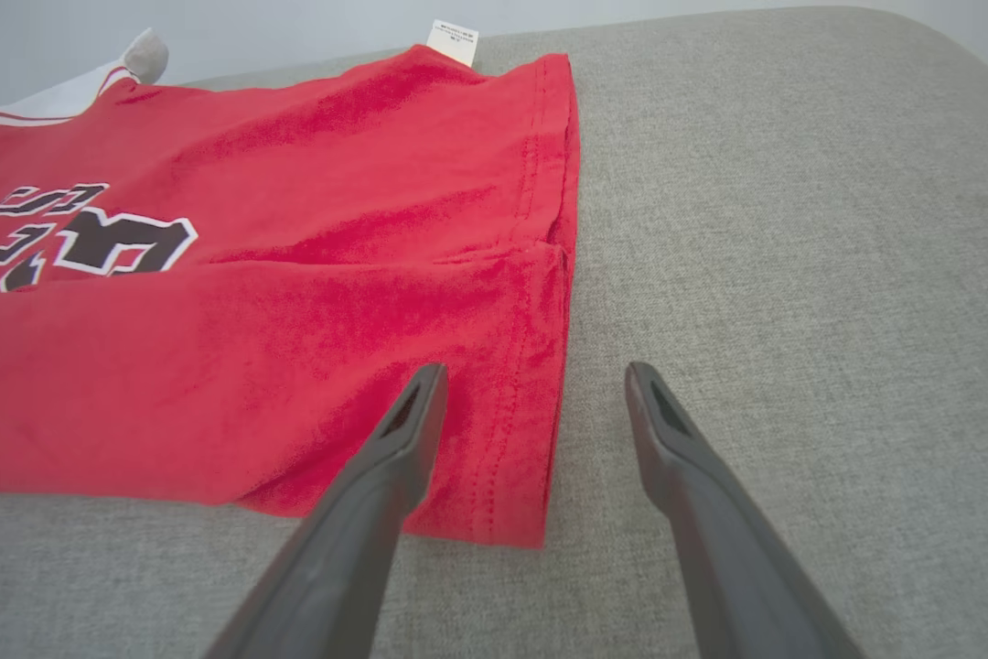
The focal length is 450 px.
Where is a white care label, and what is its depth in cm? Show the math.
Location: (450, 39)
Edges: (430, 34), (475, 49)
Apparent size = √((475 - 430)² + (49 - 34)²) = 47 px
True size ≈ 2.5 cm
Depth = focal length · true size / apparent size = 450 · 2.5 / 47 = 23.9 cm
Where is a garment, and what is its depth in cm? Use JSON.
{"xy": [259, 245], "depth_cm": 15.8}
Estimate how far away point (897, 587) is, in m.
0.11
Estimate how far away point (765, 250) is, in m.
0.16
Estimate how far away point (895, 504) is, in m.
0.12
